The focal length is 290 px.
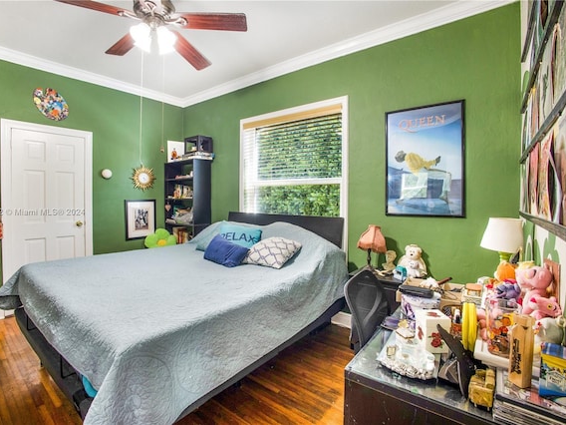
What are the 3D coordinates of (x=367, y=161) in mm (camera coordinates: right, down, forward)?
(826, -505, 2865)

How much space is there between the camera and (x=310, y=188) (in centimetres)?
330

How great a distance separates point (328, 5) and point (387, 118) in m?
1.07

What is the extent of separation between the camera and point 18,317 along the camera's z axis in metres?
2.24

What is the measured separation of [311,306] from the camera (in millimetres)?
2319

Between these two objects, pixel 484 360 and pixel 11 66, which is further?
pixel 11 66

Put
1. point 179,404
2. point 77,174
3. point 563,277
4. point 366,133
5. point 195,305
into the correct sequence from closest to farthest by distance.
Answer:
1. point 563,277
2. point 179,404
3. point 195,305
4. point 366,133
5. point 77,174

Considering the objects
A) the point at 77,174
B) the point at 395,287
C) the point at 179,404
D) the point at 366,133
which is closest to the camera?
the point at 179,404

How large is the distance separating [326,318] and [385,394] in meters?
1.65

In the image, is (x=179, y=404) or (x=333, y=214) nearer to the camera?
(x=179, y=404)

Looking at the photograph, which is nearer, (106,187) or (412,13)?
(412,13)

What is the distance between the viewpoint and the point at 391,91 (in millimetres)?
2727

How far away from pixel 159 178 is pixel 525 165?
4.30 metres

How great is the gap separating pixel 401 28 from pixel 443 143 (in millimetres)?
1132

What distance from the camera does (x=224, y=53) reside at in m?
3.09

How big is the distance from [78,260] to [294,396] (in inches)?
86.5

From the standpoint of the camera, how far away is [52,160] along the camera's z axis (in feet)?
11.1

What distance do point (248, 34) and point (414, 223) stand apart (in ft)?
7.67

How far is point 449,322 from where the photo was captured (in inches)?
44.0

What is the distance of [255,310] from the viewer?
1.77m

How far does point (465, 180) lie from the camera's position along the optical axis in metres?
2.37

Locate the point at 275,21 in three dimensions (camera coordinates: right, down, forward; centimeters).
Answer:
(-7, -168, 255)

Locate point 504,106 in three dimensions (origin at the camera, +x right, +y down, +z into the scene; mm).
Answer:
(1677, -804, 2230)
